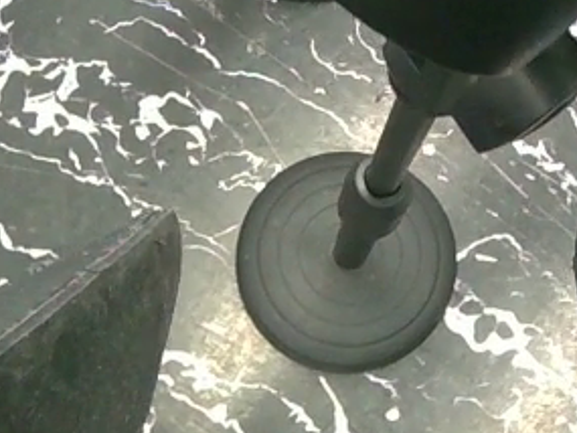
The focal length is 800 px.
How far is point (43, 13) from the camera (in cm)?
42.6
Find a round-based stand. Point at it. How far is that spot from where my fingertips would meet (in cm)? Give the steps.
Where the fingertips would meet: at (375, 235), depth ≈ 14.9 cm
Round-based stand: at (345, 322), depth ≈ 38.7 cm
Ahead = object depth - fingertip depth = 38.7 - 14.9 = 23.8 cm
Right of the fingertips ≈ -1.8 cm
Down from the fingertips ≈ 7.2 cm
Straight-line distance = sqrt(ahead^2 + right^2 + down^2) = sqrt(23.8^2 + (-1.8)^2 + 7.2^2) = 24.9 cm
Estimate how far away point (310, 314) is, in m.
0.387
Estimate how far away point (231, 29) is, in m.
0.437
